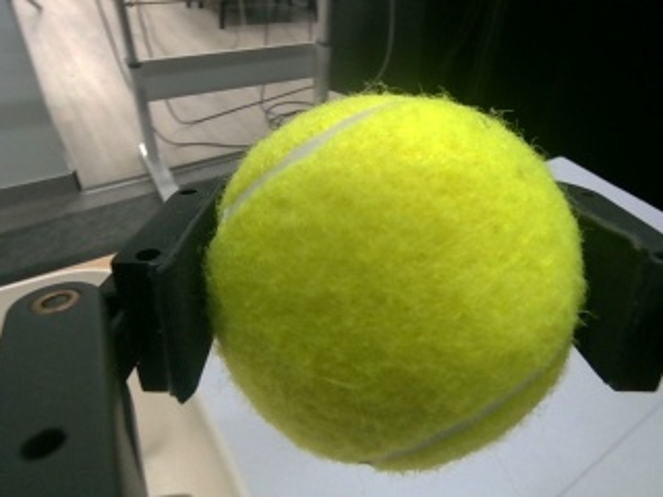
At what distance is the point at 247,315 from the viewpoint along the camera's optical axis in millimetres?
79

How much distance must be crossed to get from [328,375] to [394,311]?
1.5 cm

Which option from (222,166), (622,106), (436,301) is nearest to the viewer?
(436,301)

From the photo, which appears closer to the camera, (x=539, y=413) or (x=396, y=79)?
(x=539, y=413)

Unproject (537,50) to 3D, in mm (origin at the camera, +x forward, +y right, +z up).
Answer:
(1374, 648, 621)

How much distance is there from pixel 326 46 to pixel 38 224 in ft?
4.270

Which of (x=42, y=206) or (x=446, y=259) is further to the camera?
(x=42, y=206)

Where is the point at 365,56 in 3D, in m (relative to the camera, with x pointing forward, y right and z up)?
(1.993, 0.154, 0.854)

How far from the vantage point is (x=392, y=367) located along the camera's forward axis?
0.069 meters

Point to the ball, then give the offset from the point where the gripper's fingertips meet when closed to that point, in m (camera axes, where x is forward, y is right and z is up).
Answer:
(394, 208), offset (-0.039, 0.000, 0.002)

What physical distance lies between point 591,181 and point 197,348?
65.5 centimetres

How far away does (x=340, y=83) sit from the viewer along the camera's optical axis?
217.8 centimetres

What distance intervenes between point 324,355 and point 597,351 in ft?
0.184

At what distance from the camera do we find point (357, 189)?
0.069m

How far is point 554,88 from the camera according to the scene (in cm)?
137.0

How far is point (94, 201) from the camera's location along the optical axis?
1.644 meters

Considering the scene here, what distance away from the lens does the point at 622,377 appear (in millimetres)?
82

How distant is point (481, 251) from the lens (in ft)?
0.224
